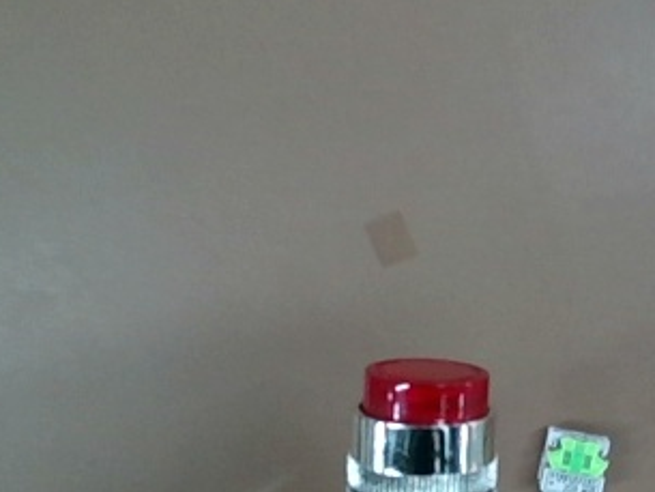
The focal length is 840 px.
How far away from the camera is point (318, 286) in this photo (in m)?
0.515

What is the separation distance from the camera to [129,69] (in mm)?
526

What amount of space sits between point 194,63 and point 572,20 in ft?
0.739

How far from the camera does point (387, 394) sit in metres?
0.154

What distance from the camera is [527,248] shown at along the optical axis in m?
0.491

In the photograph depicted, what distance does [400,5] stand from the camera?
0.495m

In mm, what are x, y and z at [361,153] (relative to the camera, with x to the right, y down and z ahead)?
(22, -55, 505)

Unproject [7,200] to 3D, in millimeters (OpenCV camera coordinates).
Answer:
(-191, -27, 546)

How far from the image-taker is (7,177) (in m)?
0.545

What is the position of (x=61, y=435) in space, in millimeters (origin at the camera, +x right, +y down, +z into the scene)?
(-164, 119, 552)

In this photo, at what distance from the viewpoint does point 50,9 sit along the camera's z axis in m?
0.532

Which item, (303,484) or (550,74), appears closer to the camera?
(550,74)

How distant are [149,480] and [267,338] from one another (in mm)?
119

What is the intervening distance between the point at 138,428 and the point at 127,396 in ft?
0.070

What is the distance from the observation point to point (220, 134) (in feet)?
1.704

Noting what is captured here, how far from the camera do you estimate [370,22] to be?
1.635ft

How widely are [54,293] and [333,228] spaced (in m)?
0.178

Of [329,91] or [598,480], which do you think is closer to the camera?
[598,480]

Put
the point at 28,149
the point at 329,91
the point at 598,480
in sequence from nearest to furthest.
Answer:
the point at 598,480
the point at 329,91
the point at 28,149

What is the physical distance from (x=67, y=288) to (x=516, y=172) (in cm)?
28.4

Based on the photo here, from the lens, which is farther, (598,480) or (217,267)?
(217,267)

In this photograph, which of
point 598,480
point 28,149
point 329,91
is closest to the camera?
point 598,480

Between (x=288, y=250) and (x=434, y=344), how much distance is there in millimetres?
105
